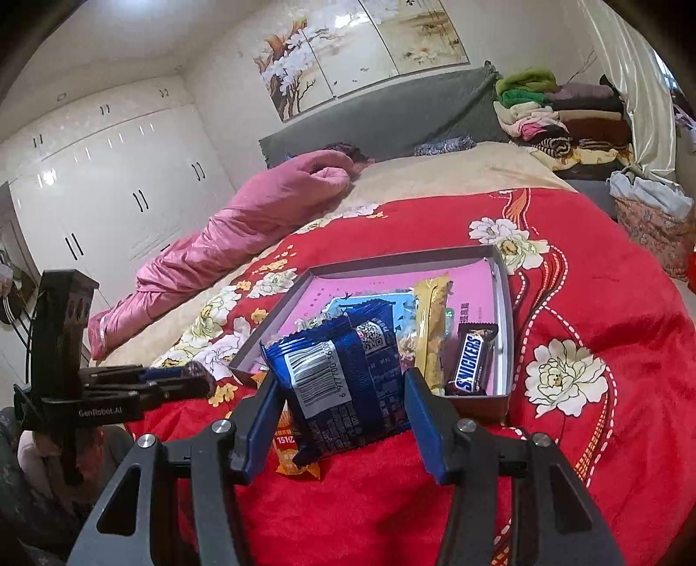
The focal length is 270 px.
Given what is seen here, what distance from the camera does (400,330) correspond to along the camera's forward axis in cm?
28.7

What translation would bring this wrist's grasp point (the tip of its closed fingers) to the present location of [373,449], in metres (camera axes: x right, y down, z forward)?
(0.021, 0.079, 0.061)

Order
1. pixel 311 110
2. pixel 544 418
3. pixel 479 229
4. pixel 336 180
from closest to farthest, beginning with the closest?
pixel 544 418 → pixel 479 229 → pixel 336 180 → pixel 311 110

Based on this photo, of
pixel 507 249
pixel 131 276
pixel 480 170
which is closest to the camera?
pixel 507 249

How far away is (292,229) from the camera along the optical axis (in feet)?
3.06

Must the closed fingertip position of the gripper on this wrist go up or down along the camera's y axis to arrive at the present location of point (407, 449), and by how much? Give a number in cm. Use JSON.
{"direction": "down", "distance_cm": 7.2}

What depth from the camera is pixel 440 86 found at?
4.535 feet

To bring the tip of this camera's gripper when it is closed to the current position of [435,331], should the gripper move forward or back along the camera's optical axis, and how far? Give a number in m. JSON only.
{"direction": "forward", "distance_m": 0.073}

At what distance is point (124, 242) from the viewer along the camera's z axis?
1.69 meters

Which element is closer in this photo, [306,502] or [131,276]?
[306,502]

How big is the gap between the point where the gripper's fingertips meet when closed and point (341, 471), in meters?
0.11

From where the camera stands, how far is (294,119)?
2046mm

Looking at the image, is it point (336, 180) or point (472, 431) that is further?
point (336, 180)

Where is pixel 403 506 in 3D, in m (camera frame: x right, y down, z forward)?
(0.040, 0.138, 0.142)

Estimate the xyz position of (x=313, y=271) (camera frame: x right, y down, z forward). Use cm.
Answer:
(-5.3, -5.7, 44.7)

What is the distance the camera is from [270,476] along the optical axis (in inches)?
7.84

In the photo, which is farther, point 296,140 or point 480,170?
point 296,140

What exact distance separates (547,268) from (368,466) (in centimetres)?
29.5

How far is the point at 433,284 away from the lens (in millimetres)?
226

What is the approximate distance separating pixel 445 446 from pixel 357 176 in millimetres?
1682

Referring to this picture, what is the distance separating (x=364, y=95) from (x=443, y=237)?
199.3 cm

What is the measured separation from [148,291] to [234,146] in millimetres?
2391

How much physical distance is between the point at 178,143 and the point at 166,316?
2.51 meters

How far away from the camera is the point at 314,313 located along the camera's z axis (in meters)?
0.38

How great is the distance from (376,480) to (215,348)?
345 millimetres

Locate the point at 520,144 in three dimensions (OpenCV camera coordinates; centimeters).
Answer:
(108.6, -99.2, 116.8)

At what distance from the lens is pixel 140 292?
0.75 metres
